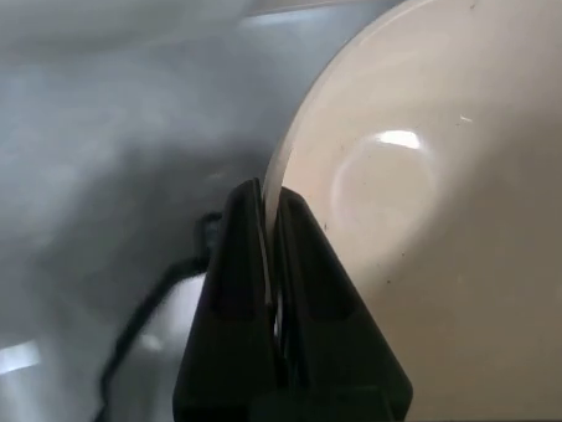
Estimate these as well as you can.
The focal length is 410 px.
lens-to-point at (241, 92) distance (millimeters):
642
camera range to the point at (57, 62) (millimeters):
564
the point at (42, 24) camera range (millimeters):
346
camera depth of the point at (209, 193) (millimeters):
651
